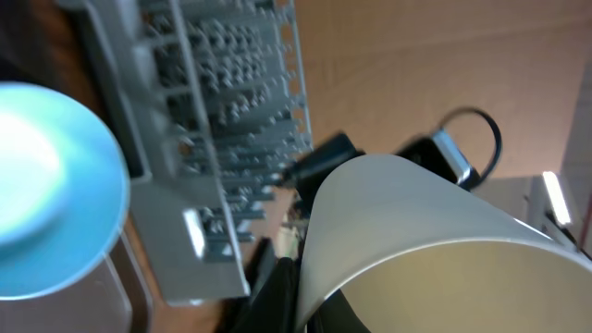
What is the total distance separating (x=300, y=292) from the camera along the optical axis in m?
0.073

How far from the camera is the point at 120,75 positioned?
0.252 meters

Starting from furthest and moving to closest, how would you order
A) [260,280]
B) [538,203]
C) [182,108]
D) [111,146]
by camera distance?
1. [538,203]
2. [260,280]
3. [182,108]
4. [111,146]

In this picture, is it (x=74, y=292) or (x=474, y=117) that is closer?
(x=74, y=292)

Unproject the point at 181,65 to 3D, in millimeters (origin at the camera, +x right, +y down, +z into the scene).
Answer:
(-97, -85, 250)

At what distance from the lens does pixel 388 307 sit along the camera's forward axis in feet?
0.375

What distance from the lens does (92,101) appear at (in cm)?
26.1

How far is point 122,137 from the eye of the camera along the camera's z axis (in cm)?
27.5

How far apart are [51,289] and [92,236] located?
1.82 inches

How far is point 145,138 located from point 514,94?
0.884 m

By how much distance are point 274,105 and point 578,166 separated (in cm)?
286.1

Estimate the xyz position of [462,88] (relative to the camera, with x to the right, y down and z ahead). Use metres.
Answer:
(0.435, -0.210, 0.791)

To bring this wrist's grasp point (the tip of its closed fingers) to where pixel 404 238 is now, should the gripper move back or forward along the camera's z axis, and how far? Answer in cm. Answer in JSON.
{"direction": "back", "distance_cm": 3.0}

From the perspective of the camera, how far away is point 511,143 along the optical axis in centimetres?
82.8

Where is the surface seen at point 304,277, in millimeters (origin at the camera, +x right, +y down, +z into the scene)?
(2, 28, 76)

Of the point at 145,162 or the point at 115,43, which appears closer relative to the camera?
the point at 115,43

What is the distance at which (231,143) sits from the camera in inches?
14.61

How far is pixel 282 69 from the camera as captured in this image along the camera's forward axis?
697mm

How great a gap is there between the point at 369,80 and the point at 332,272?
0.819 m

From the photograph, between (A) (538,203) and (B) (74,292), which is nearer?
(B) (74,292)

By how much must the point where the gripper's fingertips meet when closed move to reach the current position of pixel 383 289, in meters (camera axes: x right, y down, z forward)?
(0.034, 0.014, 0.022)

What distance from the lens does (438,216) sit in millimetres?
70

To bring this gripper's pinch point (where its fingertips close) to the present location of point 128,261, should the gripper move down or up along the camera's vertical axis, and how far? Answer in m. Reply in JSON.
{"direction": "down", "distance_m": 0.054}

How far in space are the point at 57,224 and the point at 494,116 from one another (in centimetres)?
93.8

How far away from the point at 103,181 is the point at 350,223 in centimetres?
21.5

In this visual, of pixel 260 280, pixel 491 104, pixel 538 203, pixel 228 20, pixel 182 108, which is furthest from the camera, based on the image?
pixel 538 203

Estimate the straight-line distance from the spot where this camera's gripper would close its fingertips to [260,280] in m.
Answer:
0.513
